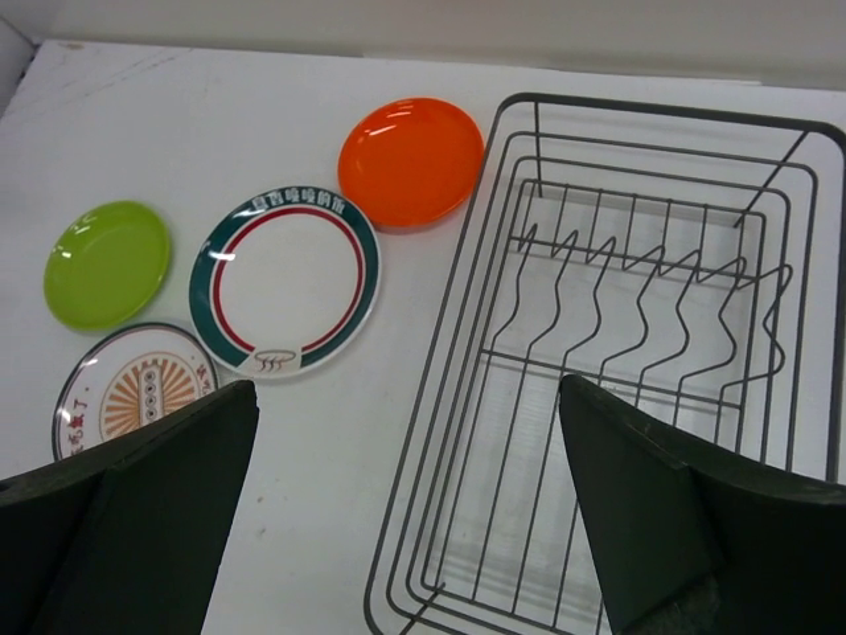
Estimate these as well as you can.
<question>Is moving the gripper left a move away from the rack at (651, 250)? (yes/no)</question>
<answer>yes</answer>
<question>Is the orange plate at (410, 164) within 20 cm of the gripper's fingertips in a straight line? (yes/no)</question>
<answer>no</answer>
